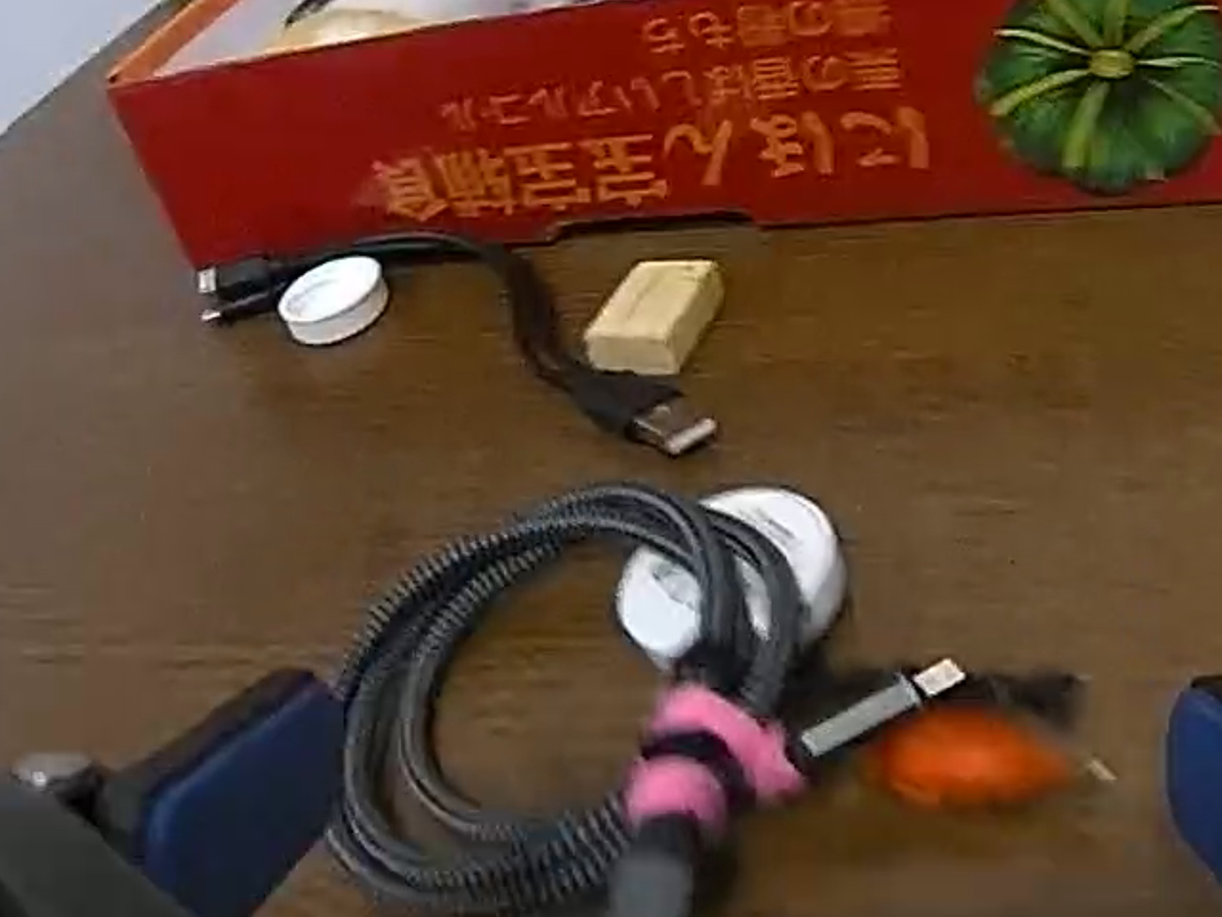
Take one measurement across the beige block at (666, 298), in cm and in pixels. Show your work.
Physical size ≈ 3.3 cm
Edges: (618, 372), (693, 258)
Apparent size = √((693 − 618)² + (372 − 258)²) = 136 px
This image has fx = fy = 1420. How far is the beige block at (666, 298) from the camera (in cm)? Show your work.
Distance = focal length × physical size / apparent size = 1420 × 3.3 / 136 = 34.5 cm
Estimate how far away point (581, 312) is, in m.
0.353
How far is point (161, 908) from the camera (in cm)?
7.0
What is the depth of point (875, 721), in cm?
21.1
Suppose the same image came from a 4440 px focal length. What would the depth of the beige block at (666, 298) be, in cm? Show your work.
Distance = focal length × physical size / apparent size = 4440 × 3.3 / 136 = 107.7 cm
